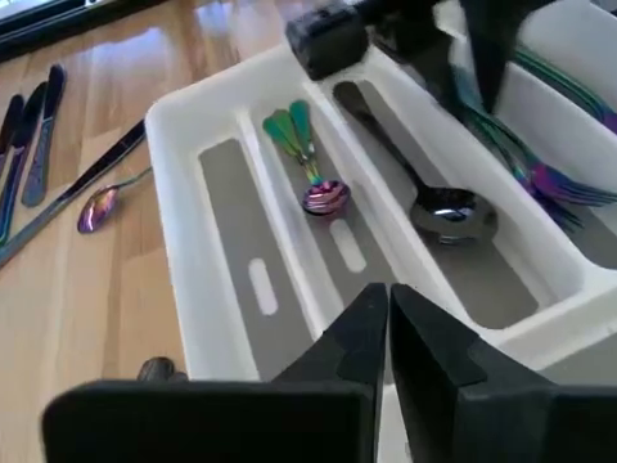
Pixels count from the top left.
Of the spot at pixel (540, 326) and the spot at pixel (75, 207), the one farther from the camera is the spot at pixel (75, 207).
Between the spot at pixel (153, 127) and the spot at pixel (571, 286), the one lying at greater depth is the spot at pixel (153, 127).
The distance separating the spot at pixel (571, 286) and the spot at pixel (504, 63) is roughly 13.3 cm.
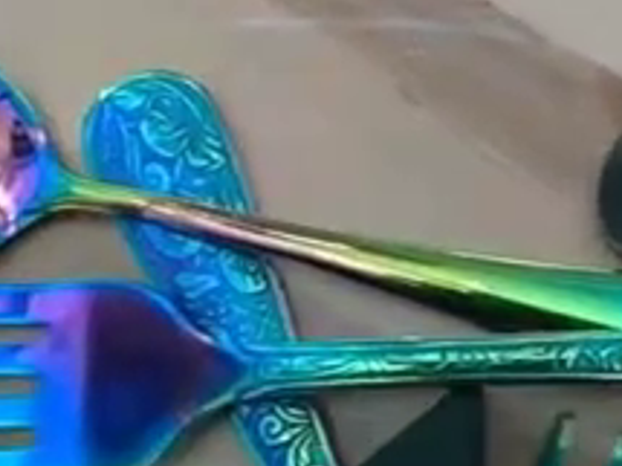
The distance separating the spot at pixel (594, 450) and the spot at pixel (215, 59) is roughly 6.8 cm.
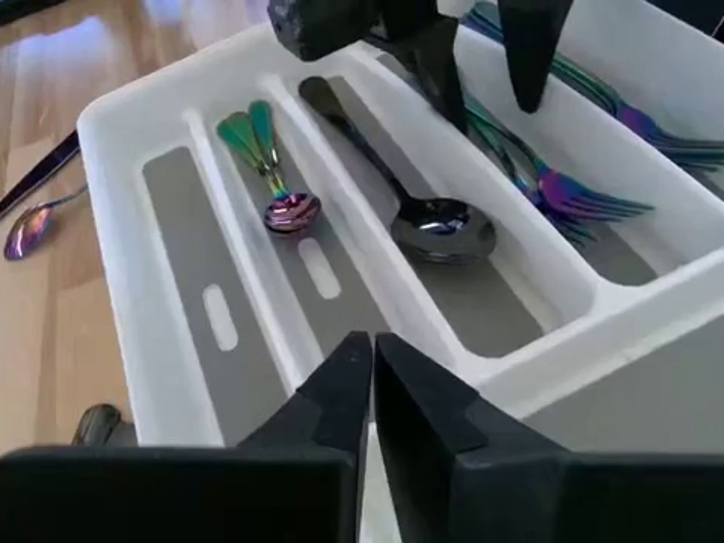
The distance separating the spot at pixel (165, 365) and the spot at pixel (693, 496) is roughly 22.8 cm.
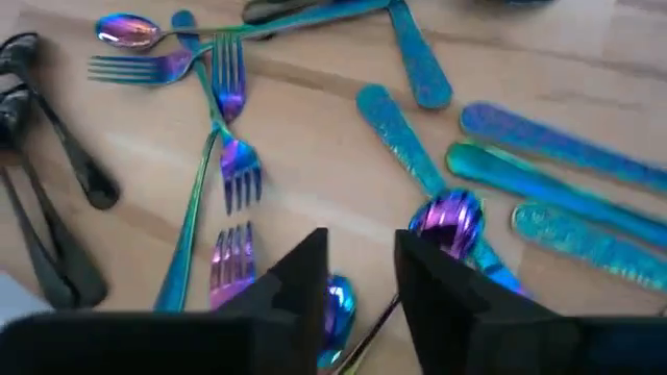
The distance separating the spot at pixel (120, 82) and the spot at pixel (525, 355) is roughly 27.7 cm.
